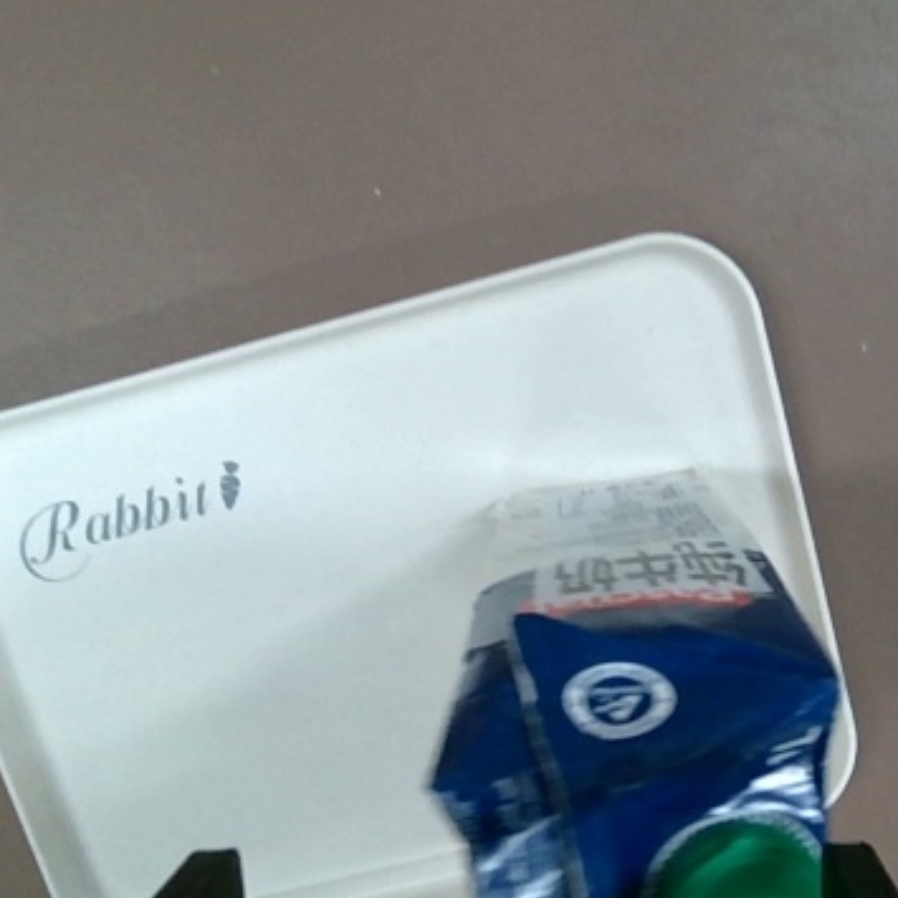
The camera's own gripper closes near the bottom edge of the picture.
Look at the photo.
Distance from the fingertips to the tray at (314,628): 8.3 in.
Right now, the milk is 0.7 in from the gripper tips.
